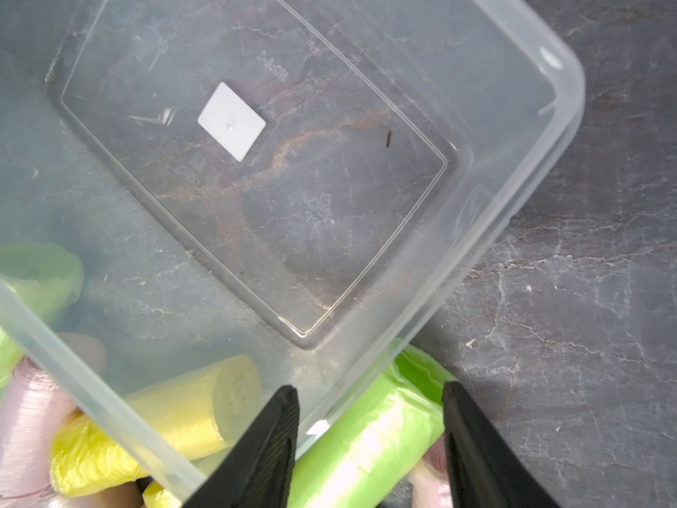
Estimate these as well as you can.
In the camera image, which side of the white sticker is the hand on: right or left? right
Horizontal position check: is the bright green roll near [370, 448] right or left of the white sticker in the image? right
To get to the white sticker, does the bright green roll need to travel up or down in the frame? up
